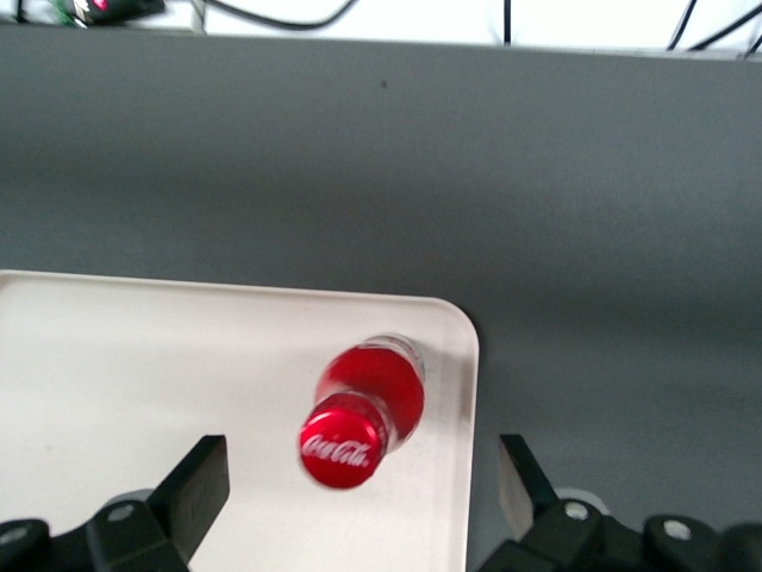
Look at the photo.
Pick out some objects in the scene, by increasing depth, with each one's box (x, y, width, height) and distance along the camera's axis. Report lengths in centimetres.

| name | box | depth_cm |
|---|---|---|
| red coca-cola bottle | [300, 335, 124, 154] | 16.8 |
| white plastic tray | [0, 272, 477, 300] | 34.2 |

